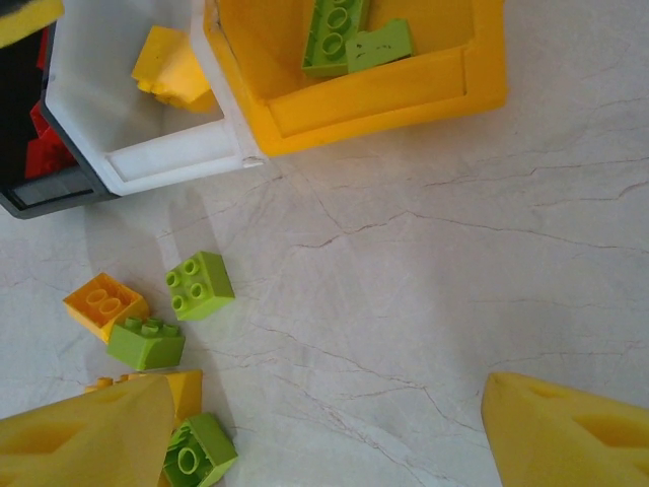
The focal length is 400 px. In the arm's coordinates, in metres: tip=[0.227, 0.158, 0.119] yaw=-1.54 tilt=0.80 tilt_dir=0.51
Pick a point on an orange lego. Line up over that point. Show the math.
Orange lego: at (104, 305)
Where the gripper would land: (425, 366)
Gap right in the picture ≈ -0.201 m
Gap up in the picture ≈ 0.035 m
Picture right, in the arm's axes = (cos(yaw), sin(yaw)) = (cos(-1.54), sin(-1.54)) = (0.031, -1.000)
Picture up, in the arm's axes = (-sin(yaw), cos(yaw)) = (1.000, 0.031)
Move = gap right × picture right + gap up × picture up = -0.201 × (0.031, -1.000) + 0.035 × (1.000, 0.031) = (0.029, 0.202) m
New position = tip + move = (0.227, 0.158) + (0.029, 0.202) = (0.256, 0.360) m
Length of the move = √(0.029² + 0.202²) = 0.204 m
Lined up before the move (within 0.02 m)? 0.204 ≥ 0.02, so no
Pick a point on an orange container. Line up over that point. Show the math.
Orange container: at (355, 101)
Where the gripper would land: (425, 366)
Gap right in the picture ≈ -0.014 m
Gap up in the picture ≈ 0.119 m
Picture right, in the arm's axes = (cos(yaw), sin(yaw)) = (cos(-1.54), sin(-1.54)) = (0.031, -1.000)
Picture up, in the arm's axes = (-sin(yaw), cos(yaw)) = (1.000, 0.031)
Move = gap right × picture right + gap up × picture up = -0.014 × (0.031, -1.000) + 0.119 × (1.000, 0.031) = (0.119, 0.018) m
New position = tip + move = (0.227, 0.158) + (0.119, 0.018) = (0.346, 0.176) m
Length of the move = √(0.119² + 0.018²) = 0.120 m
Lined up before the move (within 0.02 m)? 0.120 ≥ 0.02, so no
